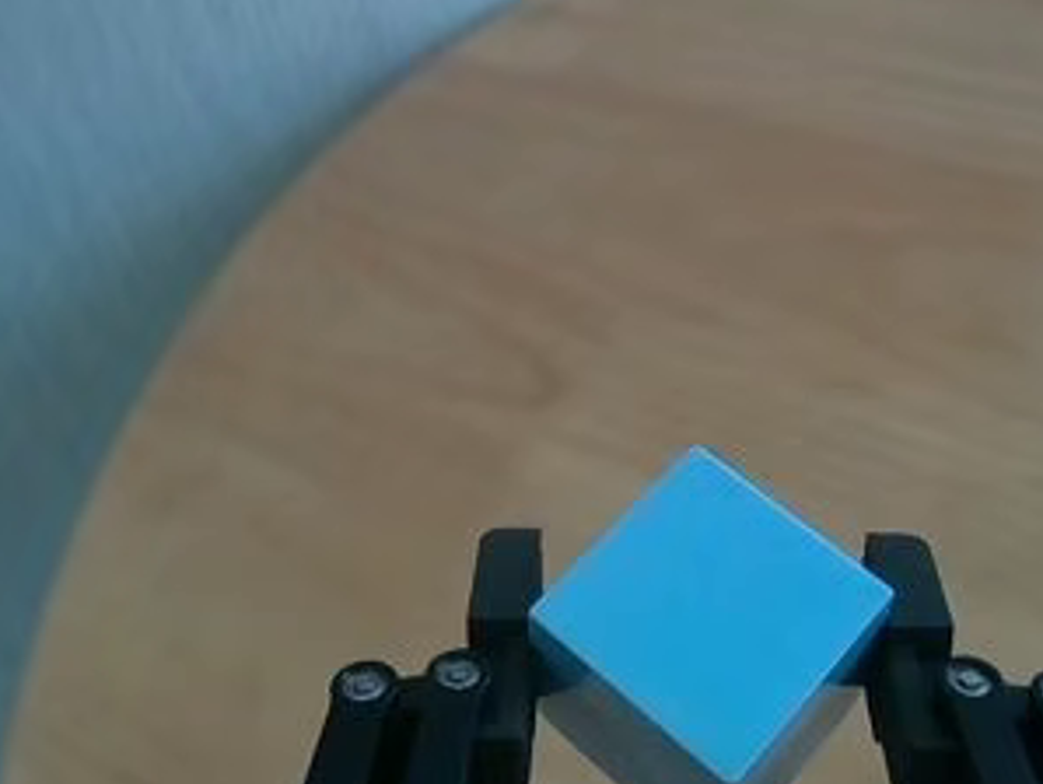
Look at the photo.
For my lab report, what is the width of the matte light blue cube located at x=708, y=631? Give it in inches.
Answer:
About 1.4 inches across.
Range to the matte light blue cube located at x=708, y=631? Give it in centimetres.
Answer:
15.5 centimetres or so.
